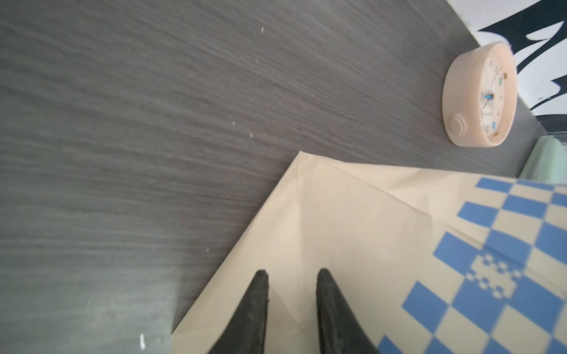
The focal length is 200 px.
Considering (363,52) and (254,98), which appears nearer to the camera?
(254,98)

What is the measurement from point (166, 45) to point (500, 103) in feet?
1.37

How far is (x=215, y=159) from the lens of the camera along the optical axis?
0.14 meters

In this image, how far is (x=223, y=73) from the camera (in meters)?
0.14

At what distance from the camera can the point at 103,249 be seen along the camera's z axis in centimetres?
11.3

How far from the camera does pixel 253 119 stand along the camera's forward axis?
14.7 cm

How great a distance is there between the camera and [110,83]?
0.354ft

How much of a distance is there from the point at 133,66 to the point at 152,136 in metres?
0.04

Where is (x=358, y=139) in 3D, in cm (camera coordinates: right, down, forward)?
(6.7, -2.8, 19.9)

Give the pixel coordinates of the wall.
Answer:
(550, 40)

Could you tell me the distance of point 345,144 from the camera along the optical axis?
19.1 cm

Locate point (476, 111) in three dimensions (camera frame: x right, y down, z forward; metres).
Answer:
(0.225, -0.065, 0.239)

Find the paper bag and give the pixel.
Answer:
(353, 220)

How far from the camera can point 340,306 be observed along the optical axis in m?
0.07

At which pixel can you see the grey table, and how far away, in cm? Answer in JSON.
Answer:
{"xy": [123, 123], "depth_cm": 11.2}

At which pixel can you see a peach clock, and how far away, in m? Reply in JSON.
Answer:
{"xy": [479, 95], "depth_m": 0.232}

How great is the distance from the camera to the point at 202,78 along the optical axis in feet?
0.42

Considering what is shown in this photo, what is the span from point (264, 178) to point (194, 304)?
9.6 cm

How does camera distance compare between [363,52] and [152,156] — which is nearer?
[152,156]

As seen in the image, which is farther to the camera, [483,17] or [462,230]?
[483,17]

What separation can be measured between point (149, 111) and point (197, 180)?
0.156 ft
